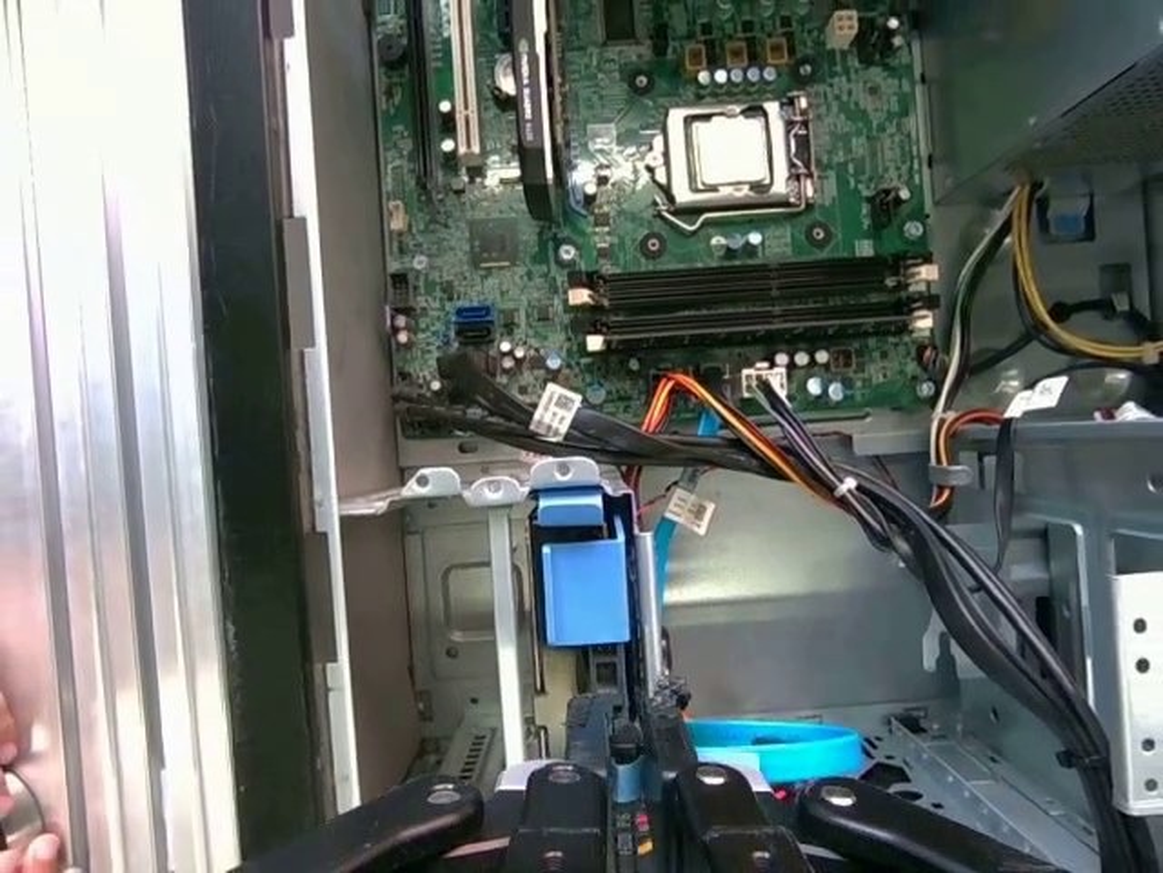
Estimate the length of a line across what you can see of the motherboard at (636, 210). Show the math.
Real size ~ 24.6 cm
Edges: (384, 210), (924, 210)
Size in the image = 924 - 384 = 540 px
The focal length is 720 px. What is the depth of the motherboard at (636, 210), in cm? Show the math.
Depth = focal length * real size / size in the image = 720 * 24.6 / 540 = 32.8 cm
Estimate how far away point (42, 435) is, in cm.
34.2
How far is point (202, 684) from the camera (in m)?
0.341
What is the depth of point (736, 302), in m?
0.321
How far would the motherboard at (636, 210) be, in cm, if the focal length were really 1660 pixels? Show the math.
Depth = focal length * real size / size in the image = 1660 * 24.6 / 540 = 75.6 cm
